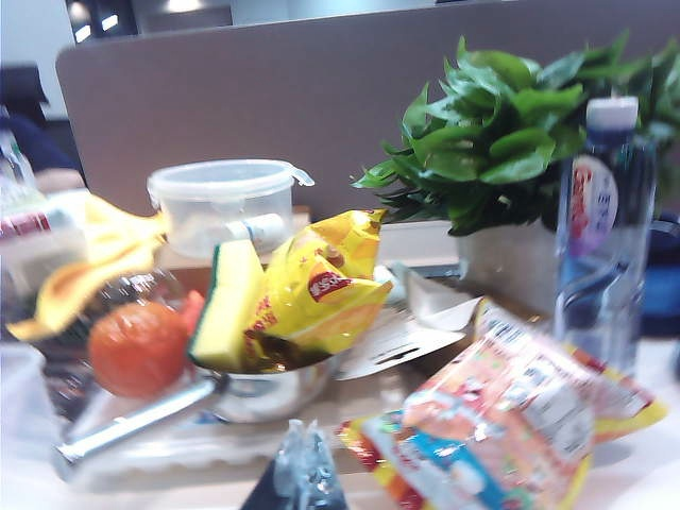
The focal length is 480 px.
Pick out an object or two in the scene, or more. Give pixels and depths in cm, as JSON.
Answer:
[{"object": "snack bag", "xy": [500, 426], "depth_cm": 27.2}]

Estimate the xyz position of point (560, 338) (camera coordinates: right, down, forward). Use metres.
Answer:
(0.184, 0.073, 0.417)

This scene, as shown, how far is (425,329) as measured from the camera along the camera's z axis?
0.399m

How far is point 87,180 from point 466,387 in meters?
0.704

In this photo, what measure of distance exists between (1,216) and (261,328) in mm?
295

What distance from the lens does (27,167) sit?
137.7cm

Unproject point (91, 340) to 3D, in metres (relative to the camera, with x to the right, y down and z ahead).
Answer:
(-0.194, 0.066, 0.371)

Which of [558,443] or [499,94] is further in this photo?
[499,94]

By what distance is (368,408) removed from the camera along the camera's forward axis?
0.360 m

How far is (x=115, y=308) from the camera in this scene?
0.454 metres

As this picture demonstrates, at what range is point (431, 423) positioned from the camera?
0.930 ft

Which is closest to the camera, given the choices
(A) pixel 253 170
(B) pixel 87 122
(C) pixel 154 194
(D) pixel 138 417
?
(D) pixel 138 417

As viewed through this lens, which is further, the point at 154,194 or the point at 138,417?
the point at 154,194

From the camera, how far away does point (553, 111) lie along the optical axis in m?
0.347

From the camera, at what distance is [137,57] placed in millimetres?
694

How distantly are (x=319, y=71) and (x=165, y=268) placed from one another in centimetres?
35.5

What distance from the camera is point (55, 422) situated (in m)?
0.419

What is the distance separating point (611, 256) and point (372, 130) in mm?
419
